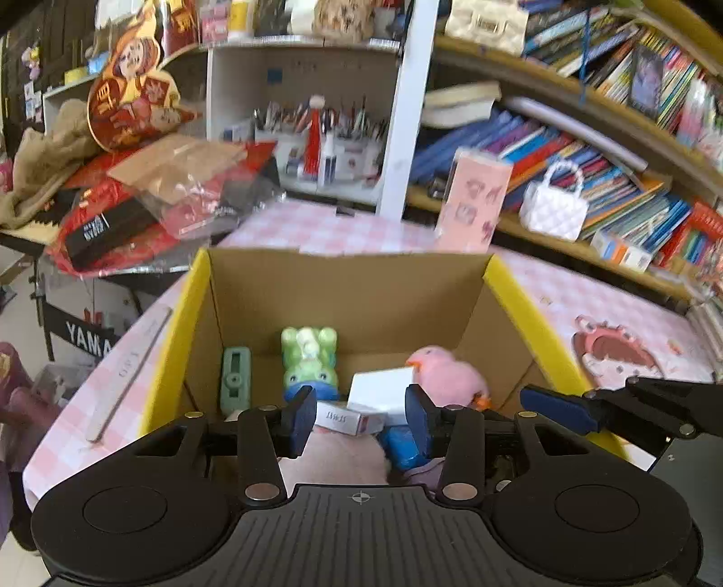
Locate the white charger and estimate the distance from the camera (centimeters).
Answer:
(382, 391), 25.1 centimeters

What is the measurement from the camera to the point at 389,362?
318 mm

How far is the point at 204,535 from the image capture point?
0.04 meters

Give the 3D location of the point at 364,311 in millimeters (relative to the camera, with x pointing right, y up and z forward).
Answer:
(1, 0, 285)

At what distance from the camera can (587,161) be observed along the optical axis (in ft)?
1.62

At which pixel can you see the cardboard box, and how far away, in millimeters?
[353,294], 273 millimeters

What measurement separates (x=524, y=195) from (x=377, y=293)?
17.17 inches

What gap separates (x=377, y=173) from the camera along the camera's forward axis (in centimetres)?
70.4

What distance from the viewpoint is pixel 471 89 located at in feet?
1.50

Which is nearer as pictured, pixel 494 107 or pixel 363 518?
pixel 363 518

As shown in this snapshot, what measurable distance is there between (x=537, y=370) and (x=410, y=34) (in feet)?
1.60

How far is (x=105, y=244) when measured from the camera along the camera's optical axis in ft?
1.19

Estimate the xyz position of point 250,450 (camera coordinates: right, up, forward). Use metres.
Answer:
(-0.028, -0.034, 0.075)

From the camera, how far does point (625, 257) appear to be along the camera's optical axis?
520mm

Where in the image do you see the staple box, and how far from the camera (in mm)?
(346,420), 222 mm

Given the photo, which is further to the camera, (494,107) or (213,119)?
(213,119)

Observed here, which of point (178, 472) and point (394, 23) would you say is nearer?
point (178, 472)

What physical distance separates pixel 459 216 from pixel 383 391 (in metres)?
0.29

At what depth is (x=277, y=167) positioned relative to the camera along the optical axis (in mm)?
605

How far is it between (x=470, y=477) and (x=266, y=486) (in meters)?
0.04
